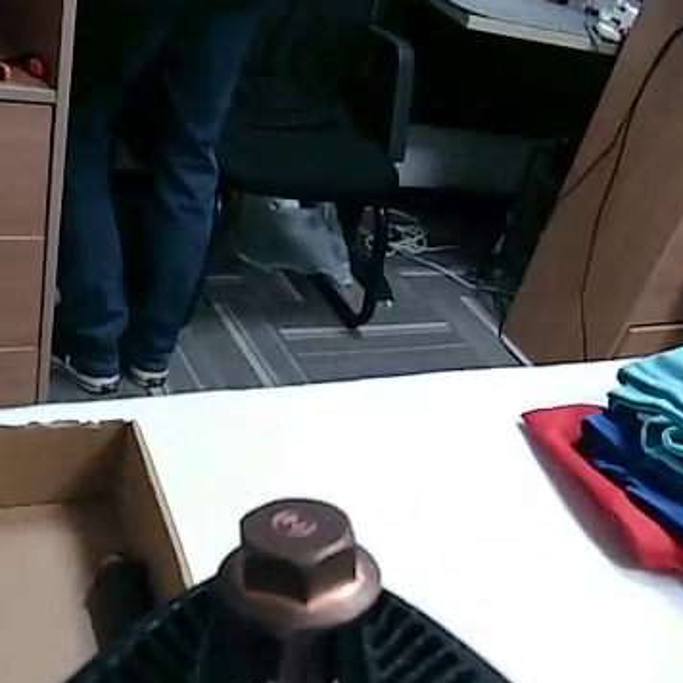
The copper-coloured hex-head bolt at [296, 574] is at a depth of 11.5 centimeters.
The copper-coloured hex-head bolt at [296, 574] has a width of 1.9 centimeters.
